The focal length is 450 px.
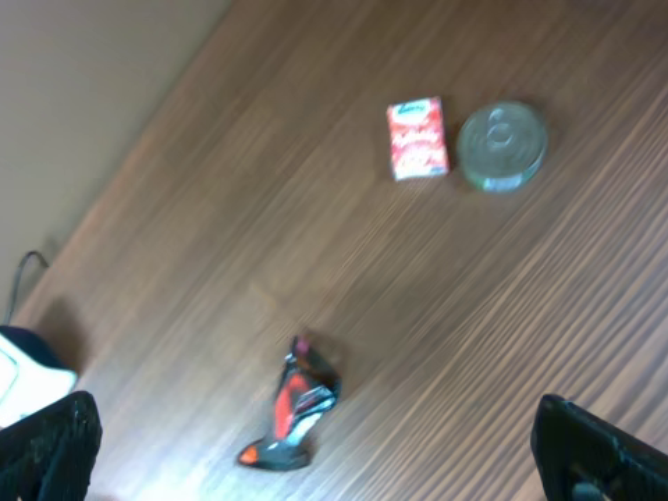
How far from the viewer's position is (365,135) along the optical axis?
20.05 inches

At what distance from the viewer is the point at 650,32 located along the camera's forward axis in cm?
43.1

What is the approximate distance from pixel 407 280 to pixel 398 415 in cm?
12.9

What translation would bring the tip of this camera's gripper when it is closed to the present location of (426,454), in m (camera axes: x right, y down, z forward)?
(0.088, 0.151, 0.319)

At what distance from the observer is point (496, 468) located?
39.3cm

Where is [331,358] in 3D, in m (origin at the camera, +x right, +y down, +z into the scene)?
(-0.003, 0.111, 0.464)

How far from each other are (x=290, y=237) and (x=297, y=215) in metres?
0.03

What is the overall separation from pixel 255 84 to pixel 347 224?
239 millimetres

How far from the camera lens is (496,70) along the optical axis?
47.4 centimetres

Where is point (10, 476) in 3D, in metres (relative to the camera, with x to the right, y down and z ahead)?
(-0.050, 0.035, 0.067)

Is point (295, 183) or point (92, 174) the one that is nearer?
point (295, 183)

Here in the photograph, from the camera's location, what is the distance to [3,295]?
0.62 meters

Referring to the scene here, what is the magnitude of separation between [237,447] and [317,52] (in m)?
0.47

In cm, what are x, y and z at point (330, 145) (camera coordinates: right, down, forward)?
(-0.5, -12.1, 52.1)

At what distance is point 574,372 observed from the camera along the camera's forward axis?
0.39 meters

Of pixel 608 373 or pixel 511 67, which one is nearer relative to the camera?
pixel 608 373

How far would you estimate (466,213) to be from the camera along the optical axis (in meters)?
0.45

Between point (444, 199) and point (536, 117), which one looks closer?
point (536, 117)

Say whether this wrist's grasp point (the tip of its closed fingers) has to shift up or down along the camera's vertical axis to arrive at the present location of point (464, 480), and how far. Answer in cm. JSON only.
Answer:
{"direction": "down", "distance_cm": 16.8}

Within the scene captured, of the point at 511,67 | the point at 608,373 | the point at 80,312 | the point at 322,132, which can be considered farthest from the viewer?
the point at 80,312

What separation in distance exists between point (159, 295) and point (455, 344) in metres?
0.36

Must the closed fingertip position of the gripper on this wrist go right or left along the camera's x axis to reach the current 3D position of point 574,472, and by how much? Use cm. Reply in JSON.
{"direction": "right", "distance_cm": 4.7}

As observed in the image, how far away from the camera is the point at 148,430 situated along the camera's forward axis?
52.0 centimetres

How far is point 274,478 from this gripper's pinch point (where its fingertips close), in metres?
0.42

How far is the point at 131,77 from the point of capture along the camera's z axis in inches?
22.74

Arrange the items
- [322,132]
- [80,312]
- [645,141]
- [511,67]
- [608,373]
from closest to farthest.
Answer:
[608,373]
[645,141]
[511,67]
[322,132]
[80,312]

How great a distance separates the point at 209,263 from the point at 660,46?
1.676 feet
